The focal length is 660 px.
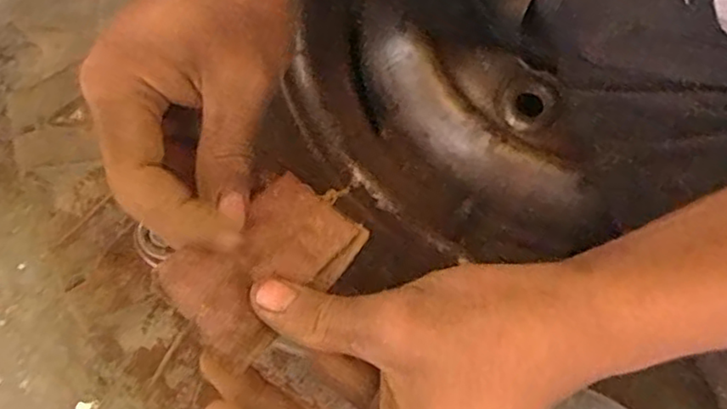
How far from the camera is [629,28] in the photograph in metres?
0.327

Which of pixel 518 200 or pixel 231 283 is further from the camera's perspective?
pixel 518 200

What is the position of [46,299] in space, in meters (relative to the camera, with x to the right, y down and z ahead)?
(-0.263, 0.079, 0.544)

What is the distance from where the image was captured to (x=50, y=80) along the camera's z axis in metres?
0.396

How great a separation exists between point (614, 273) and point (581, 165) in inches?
7.22

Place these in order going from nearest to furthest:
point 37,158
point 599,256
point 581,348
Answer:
point 581,348
point 599,256
point 37,158

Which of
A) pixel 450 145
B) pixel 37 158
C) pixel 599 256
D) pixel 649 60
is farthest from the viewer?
pixel 450 145

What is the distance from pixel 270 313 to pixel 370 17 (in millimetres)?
283

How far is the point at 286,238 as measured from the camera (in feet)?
0.912

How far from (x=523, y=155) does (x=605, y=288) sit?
0.685 ft

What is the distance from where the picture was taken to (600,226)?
0.428 meters

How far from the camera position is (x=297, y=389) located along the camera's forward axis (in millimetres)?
347

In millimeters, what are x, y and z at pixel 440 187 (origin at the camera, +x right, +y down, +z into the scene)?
(53, -12, 455)

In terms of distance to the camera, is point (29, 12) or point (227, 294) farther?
point (29, 12)

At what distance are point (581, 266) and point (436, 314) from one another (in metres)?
0.056

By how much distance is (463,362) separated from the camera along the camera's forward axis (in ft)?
0.728

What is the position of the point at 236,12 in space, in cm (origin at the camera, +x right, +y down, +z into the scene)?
(-4.9, -7.5, 25.7)

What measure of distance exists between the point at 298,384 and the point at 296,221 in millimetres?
109

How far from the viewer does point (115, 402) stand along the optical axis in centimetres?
52.5

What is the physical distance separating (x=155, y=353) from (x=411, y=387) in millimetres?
197

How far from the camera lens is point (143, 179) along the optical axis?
24.4 centimetres

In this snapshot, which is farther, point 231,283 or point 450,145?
point 450,145

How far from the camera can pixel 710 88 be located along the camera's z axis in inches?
12.28
